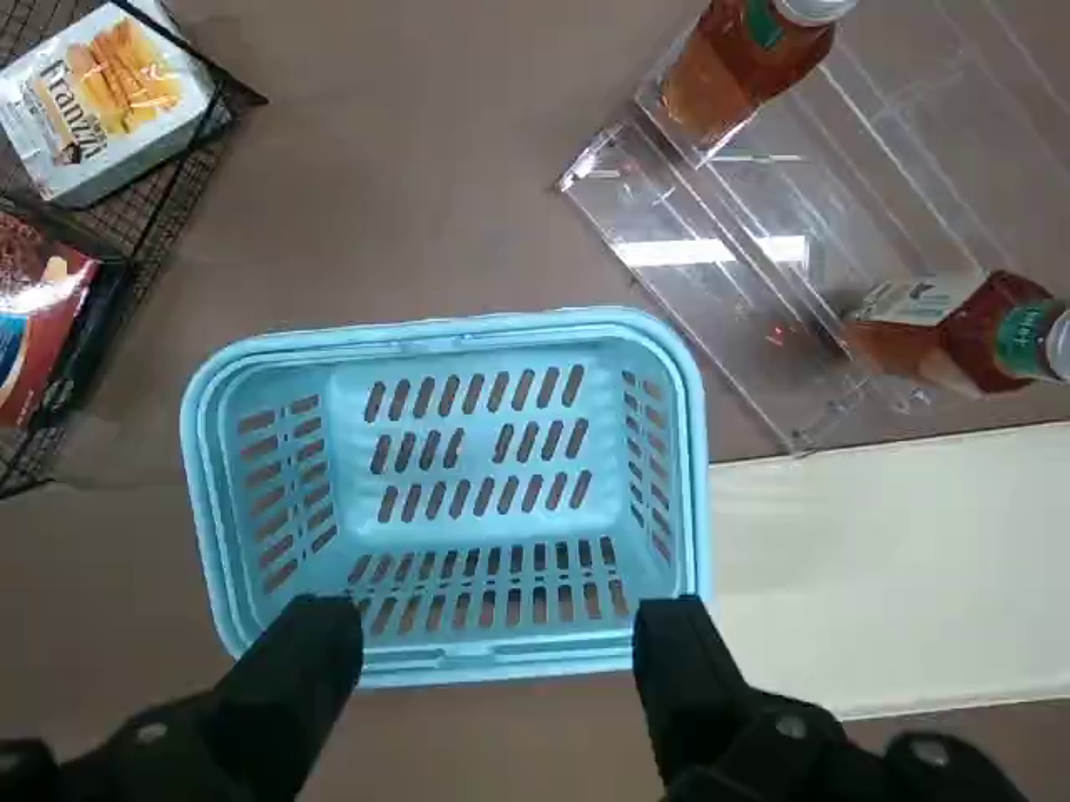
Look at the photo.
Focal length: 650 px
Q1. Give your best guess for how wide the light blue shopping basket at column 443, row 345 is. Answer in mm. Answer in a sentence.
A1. I'd put it at 323 millimeters.

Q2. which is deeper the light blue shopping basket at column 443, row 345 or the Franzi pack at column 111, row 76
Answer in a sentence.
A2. The Franzi pack is more distant.

